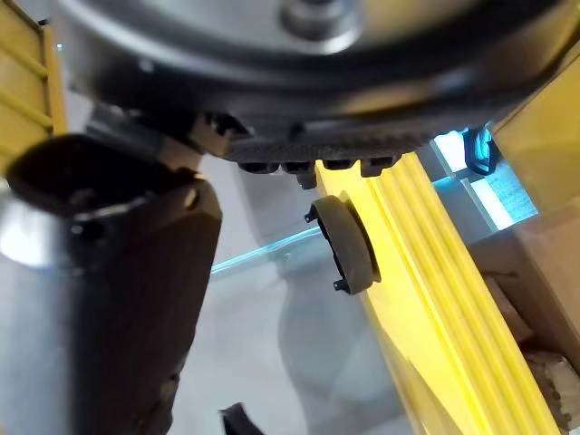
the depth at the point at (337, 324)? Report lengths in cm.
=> 72.1
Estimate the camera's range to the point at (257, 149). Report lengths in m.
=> 0.072
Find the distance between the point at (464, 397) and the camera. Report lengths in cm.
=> 18.5
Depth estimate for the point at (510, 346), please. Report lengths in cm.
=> 18.9
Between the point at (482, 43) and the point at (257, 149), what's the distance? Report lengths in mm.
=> 51
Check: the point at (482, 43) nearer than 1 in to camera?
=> No
